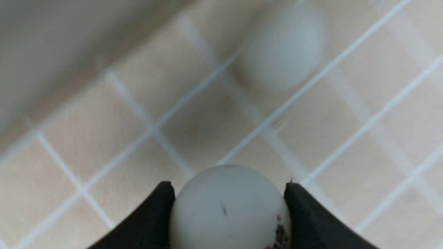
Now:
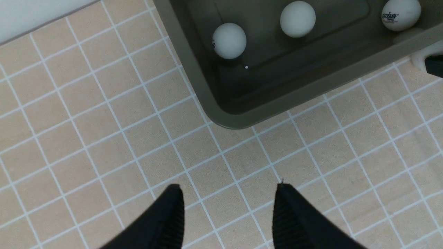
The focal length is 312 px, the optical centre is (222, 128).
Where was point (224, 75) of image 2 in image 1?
out of view
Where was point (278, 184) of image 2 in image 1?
on the gripper
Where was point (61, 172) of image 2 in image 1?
out of view
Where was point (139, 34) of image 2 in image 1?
out of view
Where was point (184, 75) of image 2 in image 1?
out of view
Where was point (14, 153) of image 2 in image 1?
out of view
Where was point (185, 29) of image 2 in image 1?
out of view
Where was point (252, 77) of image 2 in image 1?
out of view
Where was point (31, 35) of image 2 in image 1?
out of view
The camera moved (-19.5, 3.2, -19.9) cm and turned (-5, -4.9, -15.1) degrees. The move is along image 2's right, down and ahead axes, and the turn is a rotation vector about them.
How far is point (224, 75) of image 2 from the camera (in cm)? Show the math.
In image 1: out of view, so can't triangulate
Depth ≈ 38.5 cm
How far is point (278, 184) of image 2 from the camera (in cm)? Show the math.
In image 1: it moves with the camera, so can't triangulate
Depth ≈ 11.7 cm
